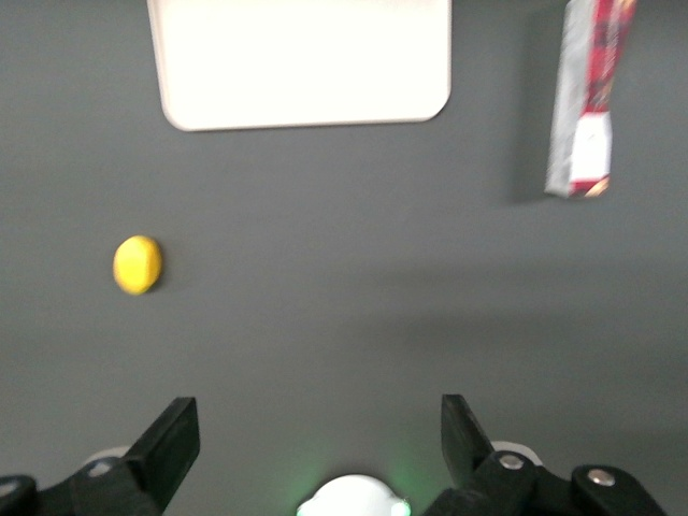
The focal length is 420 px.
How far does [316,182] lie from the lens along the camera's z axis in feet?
1.874

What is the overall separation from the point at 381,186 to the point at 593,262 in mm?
319

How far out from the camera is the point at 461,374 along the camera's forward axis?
2.077ft

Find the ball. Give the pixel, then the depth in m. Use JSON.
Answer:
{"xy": [138, 264], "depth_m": 0.581}

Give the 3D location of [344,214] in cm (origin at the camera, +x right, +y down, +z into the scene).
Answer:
(-0.3, -6.8, 58.1)

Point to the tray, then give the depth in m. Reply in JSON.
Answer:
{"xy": [302, 60], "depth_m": 0.541}

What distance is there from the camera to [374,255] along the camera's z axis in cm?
59.4

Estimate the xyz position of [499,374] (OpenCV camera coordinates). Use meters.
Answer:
(0.231, 0.169, 0.631)

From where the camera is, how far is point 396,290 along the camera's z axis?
605 mm

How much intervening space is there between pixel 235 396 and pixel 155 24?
0.533 metres

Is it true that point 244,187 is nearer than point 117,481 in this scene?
No

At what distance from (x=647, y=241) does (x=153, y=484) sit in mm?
662

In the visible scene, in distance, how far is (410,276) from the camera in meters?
0.600

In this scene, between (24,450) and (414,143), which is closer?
(414,143)

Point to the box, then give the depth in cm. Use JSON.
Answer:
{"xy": [585, 101], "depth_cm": 49.5}

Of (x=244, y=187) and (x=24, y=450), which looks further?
(x=24, y=450)

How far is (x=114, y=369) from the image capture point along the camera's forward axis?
0.644m

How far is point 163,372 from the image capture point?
2.113 feet

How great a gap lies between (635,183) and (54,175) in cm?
79.2

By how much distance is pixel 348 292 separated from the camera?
60.8 cm
